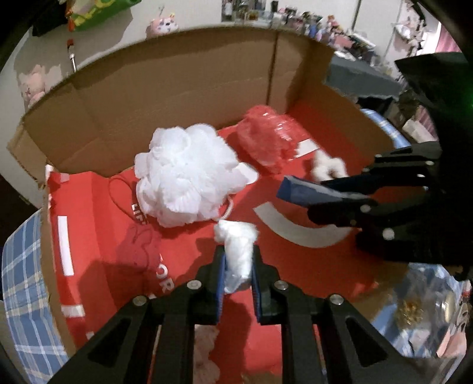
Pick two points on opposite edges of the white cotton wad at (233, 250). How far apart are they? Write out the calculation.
Real size ≈ 4.8 cm
Edge pixels: (228, 293), (237, 221)
Size in the image = √((237 − 228)² + (293 − 221)²) = 73 px
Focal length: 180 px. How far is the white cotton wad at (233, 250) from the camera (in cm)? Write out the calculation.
Depth = focal length × real size / size in the image = 180 × 4.8 / 73 = 11.8 cm
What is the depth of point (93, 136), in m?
0.129
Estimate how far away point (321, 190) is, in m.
0.136
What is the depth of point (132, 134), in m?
0.160
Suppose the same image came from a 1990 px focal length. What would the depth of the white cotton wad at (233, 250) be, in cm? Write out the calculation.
Depth = focal length × real size / size in the image = 1990 × 4.8 / 73 = 130.8 cm
